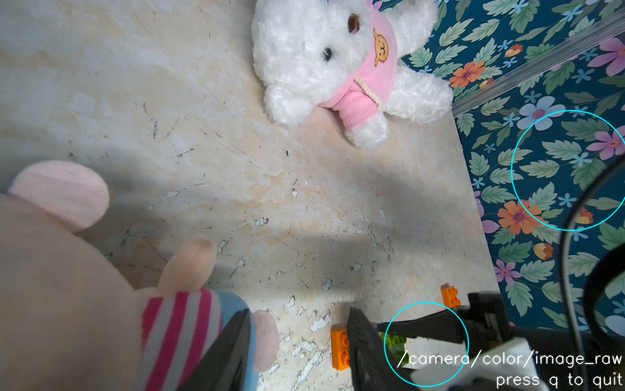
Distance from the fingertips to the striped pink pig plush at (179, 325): 60 mm.
